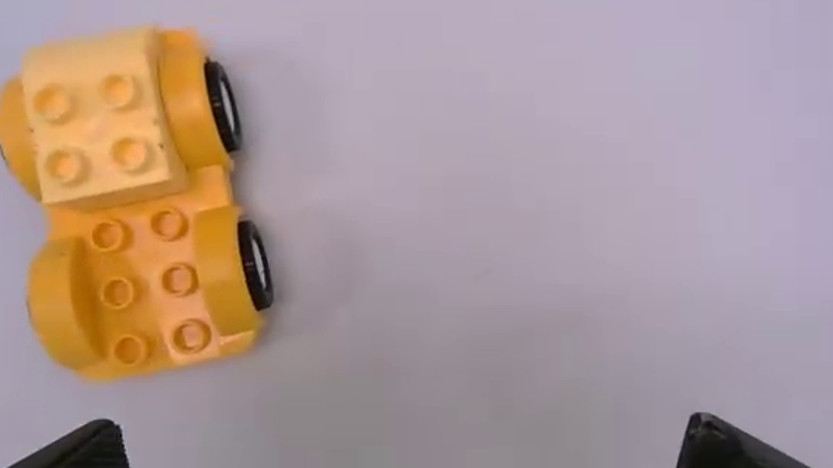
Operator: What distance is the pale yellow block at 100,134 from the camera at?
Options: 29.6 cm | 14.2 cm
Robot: 14.2 cm
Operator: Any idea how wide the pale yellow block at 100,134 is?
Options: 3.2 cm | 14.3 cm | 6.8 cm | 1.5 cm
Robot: 3.2 cm
